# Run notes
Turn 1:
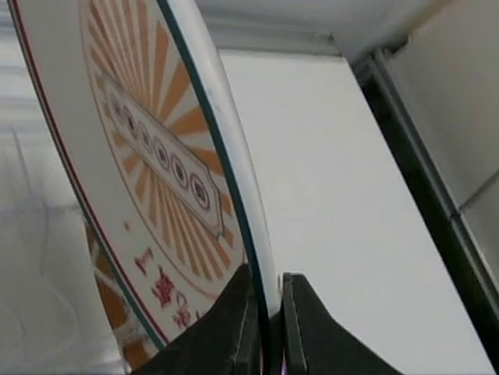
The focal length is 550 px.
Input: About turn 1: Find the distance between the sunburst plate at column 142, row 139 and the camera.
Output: 198 mm.
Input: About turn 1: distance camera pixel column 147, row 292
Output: 236 mm.
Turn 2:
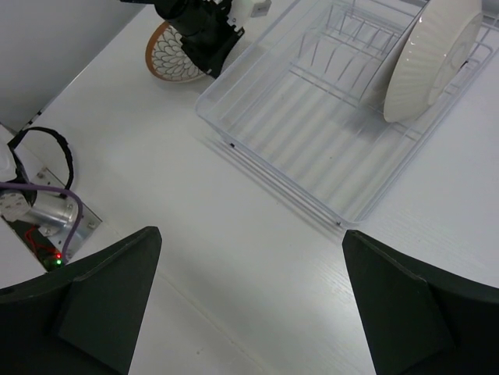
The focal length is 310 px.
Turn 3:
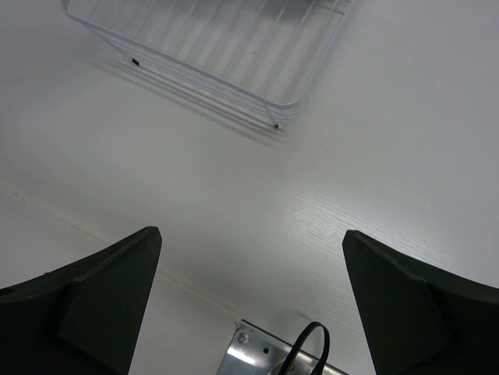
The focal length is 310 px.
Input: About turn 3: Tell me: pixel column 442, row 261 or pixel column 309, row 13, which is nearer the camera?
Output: Pixel column 442, row 261.
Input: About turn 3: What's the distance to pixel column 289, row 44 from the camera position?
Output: 428 mm.
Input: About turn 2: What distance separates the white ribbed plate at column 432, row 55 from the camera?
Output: 355 mm.
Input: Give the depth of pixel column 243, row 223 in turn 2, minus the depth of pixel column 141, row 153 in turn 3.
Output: 83 mm.
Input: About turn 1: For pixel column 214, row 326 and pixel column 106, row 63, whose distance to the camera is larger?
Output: Pixel column 106, row 63.
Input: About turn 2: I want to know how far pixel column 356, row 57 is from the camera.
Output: 577 mm.
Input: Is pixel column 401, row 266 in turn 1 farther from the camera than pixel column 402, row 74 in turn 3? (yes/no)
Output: Yes.
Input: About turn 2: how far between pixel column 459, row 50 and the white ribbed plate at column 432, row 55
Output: 58 mm.
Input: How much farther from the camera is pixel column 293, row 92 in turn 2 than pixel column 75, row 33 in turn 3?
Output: 100 mm.
